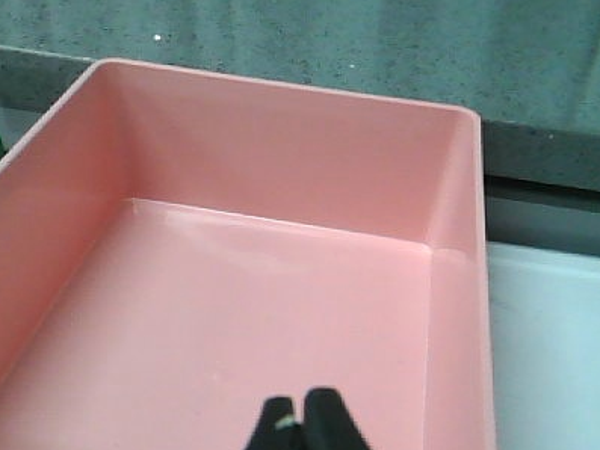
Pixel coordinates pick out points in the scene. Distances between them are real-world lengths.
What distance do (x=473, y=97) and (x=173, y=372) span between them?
259 mm

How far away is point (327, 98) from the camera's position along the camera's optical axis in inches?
17.98

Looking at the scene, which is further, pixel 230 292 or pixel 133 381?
pixel 230 292

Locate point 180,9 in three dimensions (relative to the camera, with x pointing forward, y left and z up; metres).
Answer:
(0.571, 0.091, 0.163)

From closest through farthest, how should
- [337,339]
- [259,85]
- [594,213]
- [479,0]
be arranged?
[337,339], [259,85], [594,213], [479,0]

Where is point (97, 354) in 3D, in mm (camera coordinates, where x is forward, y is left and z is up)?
(397, 109, -69)

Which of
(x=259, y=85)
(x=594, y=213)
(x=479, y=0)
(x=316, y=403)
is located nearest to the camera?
(x=316, y=403)

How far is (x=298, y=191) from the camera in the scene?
49.5 cm

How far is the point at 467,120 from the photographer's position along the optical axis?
0.450 metres

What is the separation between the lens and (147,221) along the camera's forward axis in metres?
0.499

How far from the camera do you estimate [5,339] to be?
1.239ft

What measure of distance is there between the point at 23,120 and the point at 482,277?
1.137 feet

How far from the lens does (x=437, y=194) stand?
0.480m

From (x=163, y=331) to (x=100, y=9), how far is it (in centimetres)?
26.9

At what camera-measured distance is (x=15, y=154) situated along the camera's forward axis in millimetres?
375

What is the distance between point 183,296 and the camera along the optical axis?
441mm

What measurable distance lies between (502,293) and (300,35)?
0.237 metres

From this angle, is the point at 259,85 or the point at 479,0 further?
the point at 479,0

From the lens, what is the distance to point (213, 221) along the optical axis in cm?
50.5

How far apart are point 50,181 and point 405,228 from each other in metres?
0.228

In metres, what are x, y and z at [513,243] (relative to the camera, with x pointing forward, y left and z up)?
(0.524, -0.150, -0.013)

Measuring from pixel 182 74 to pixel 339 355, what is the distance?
19.7cm

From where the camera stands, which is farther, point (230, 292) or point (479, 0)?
point (479, 0)
